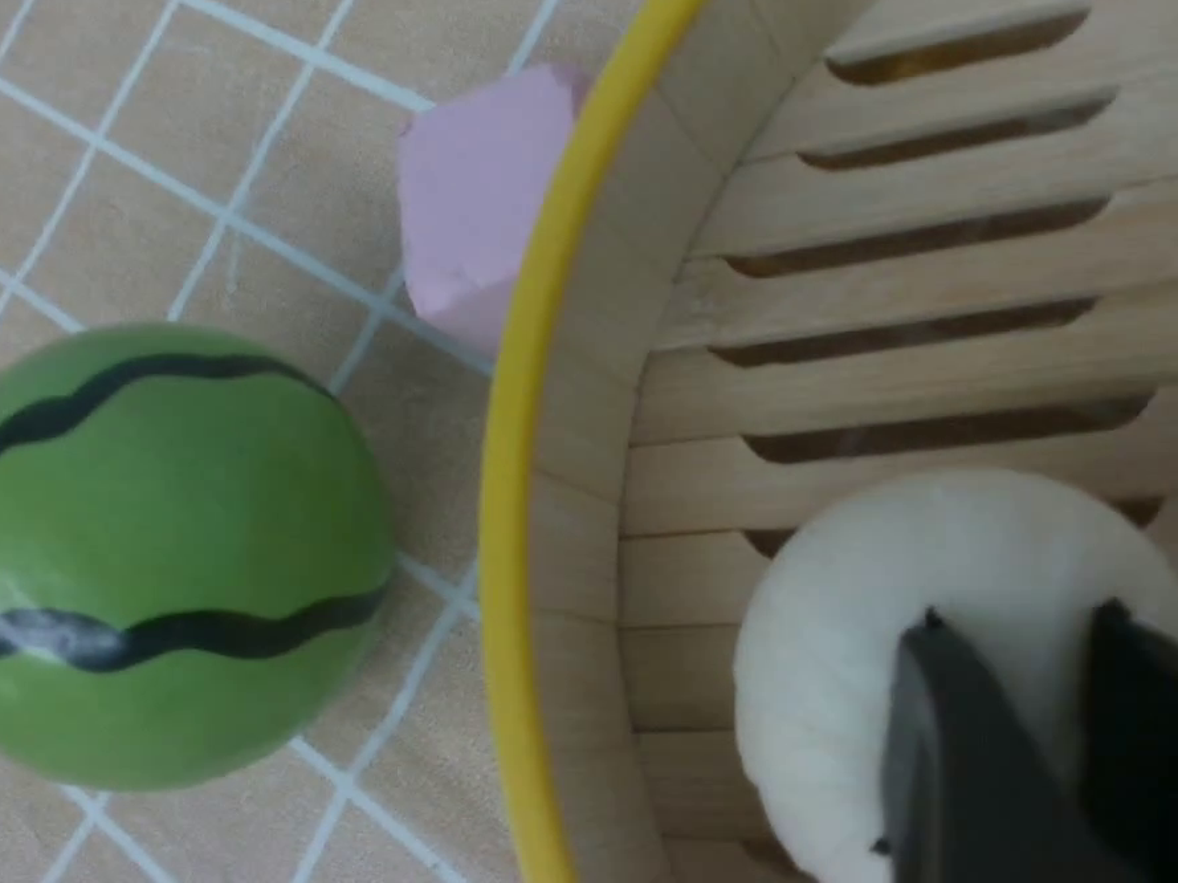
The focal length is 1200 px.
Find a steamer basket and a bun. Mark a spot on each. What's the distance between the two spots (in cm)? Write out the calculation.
Steamer basket: at (998, 328), depth ~ 17.2 cm
Bun: at (868, 617), depth ~ 12.0 cm
Gap in the image plane ~ 4.7 cm
Depth gap = 17.2 - 12.0 = 5.2 cm
Distance = sqrt(gap in the image plane**2 + depth gap**2) = sqrt(4.7**2 + 5.2**2) = 7.0 cm
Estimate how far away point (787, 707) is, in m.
0.124
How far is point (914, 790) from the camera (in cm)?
10.7
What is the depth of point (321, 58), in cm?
25.9
